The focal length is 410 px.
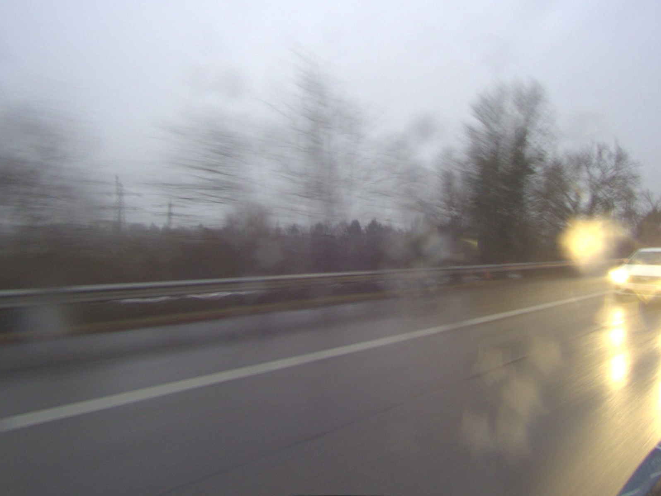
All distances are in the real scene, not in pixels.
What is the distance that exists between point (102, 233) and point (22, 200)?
2228 millimetres

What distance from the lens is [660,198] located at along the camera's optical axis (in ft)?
171

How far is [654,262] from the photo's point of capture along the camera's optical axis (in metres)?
11.4

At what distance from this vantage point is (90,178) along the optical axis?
1121cm

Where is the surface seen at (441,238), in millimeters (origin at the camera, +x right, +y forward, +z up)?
(5643, 20701, 446)

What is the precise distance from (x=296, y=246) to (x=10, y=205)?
8.31 meters

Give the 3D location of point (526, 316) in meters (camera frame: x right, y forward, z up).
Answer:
(4.19, 8.69, -1.40)

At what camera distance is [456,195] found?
2469 cm

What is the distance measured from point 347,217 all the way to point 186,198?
691cm

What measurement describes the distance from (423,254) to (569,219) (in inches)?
1061

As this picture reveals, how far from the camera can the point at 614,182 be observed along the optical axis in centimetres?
3800

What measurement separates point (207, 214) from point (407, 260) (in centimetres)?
997

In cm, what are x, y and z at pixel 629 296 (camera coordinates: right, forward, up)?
(836, 1131, -131)

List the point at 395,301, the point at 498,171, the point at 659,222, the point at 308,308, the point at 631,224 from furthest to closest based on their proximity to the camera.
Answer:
the point at 659,222 > the point at 631,224 > the point at 498,171 > the point at 395,301 > the point at 308,308

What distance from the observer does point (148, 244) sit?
44.0ft

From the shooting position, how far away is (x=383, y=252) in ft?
58.1

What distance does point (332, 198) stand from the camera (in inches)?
760

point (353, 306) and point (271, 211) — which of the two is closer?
point (353, 306)

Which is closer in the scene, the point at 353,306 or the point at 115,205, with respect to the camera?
the point at 353,306

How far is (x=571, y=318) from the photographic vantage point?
836cm

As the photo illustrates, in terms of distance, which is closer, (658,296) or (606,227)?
(658,296)

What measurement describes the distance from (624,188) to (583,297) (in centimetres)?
3513

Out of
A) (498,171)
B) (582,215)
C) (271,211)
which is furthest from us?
(582,215)
